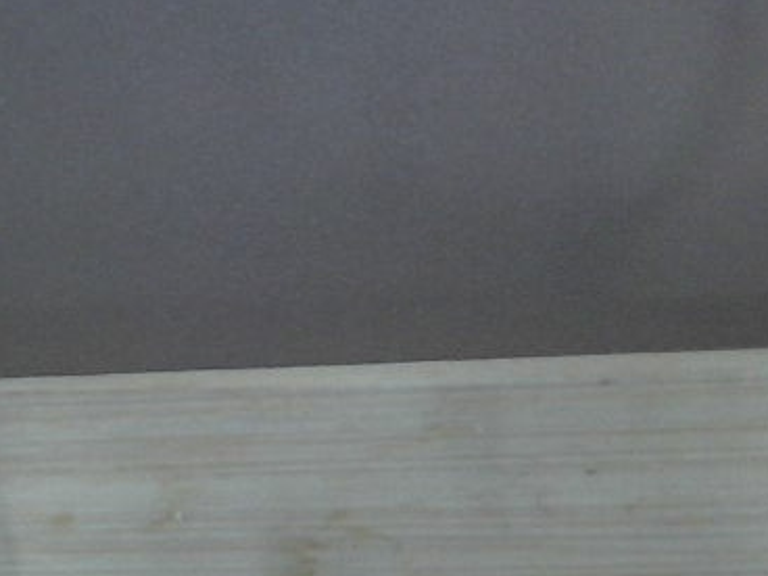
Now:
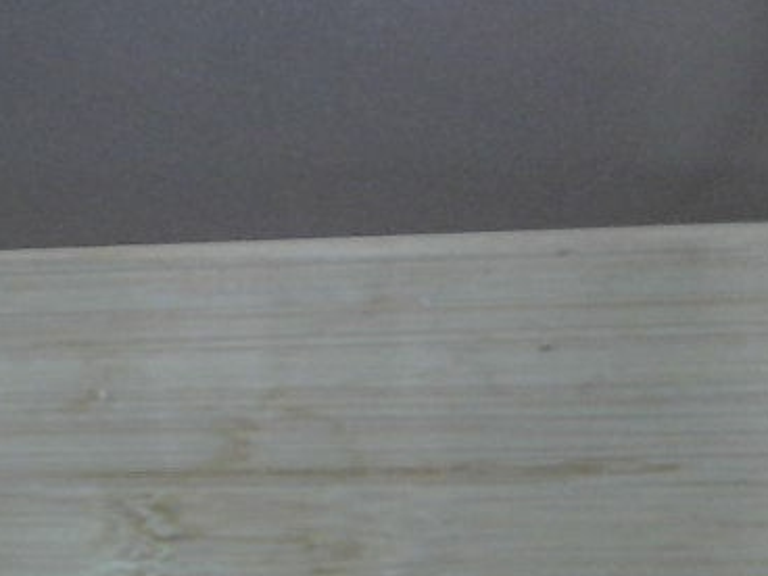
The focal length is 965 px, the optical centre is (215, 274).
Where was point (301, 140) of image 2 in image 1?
[357, 272]
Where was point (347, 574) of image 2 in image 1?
out of view
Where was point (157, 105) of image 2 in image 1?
[223, 239]
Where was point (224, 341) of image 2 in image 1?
[291, 465]
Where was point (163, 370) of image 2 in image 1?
[235, 492]
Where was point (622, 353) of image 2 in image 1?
[664, 477]
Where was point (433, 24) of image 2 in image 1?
[477, 163]
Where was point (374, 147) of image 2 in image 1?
[425, 277]
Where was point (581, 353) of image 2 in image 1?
[625, 477]
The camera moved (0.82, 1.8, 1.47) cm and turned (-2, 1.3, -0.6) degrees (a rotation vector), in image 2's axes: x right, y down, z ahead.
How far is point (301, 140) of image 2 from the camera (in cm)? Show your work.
In image 1: (357, 272)
Lens distortion: small
Without the rotation = (357, 272) rotated by (2, -1.3, 0.6) degrees = (335, 240)
Disparity in y = 240 - 140 = 100 px
Pixels from centre = 240 - 274 = -34 px
Depth = (focal length * move down - pixels from centre * move ahead) / disparity = (965 * 1.8 - (-34) * 1.47) / 100 = (1737 - (-49.98)) / 100 = 1786.98 / 100 = 17.9 cm
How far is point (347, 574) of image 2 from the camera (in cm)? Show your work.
In image 1: out of view, so can't triangulate
Depth by eye ≈ 16.6 cm
